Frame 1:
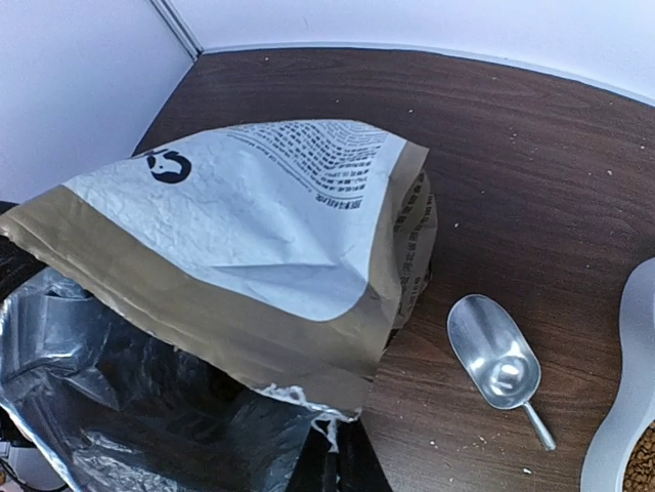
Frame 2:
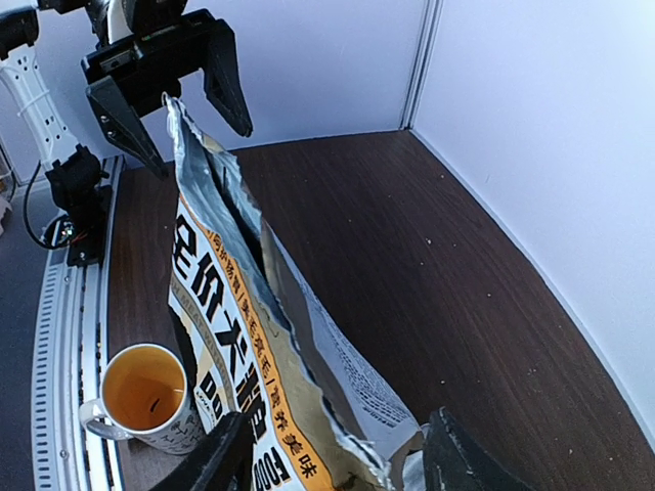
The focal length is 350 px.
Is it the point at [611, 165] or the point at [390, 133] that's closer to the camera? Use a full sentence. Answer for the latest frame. Of the point at [611, 165] and the point at [390, 133], nearest the camera position is the point at [611, 165].
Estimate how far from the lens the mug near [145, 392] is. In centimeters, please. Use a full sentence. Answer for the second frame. The depth at the mug near [145, 392] is 32.4 cm.
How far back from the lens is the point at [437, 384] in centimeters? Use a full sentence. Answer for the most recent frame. From where the picture was taken, the point at [437, 384] is about 41.0 cm away.
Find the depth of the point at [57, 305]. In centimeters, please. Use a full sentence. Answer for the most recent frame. Measured from the camera, the point at [57, 305] is 40.9 cm away.
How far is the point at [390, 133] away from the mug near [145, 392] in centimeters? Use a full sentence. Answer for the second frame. A string stretched from the point at [390, 133] to the mug near [145, 392] would measure 76.4 cm.
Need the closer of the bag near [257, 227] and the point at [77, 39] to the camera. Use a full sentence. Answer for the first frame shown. When the bag near [257, 227] and the point at [77, 39] are compared by distance to the camera, the closer is the bag near [257, 227].
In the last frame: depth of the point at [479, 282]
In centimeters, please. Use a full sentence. Looking through the camera, the point at [479, 282] is about 53.4 cm away.
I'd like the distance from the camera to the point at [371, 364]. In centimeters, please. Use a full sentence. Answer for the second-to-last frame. From the lens, the point at [371, 364] is about 9.8 cm away.
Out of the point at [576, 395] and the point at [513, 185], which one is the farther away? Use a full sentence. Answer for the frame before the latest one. In terms of distance to the camera, between the point at [576, 395] and the point at [513, 185] the larger belongs to the point at [513, 185].
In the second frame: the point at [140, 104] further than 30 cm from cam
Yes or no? no
